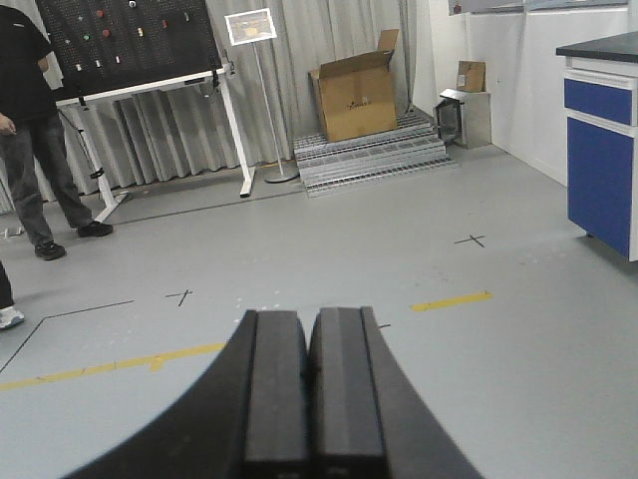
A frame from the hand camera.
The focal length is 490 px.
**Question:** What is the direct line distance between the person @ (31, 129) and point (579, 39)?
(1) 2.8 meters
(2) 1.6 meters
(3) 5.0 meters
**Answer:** (1) 2.8 meters

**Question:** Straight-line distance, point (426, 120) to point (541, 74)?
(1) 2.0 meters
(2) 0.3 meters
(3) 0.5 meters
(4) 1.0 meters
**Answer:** (4) 1.0 meters

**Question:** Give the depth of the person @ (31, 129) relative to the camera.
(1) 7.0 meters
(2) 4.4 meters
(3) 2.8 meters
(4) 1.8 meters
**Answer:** (3) 2.8 meters

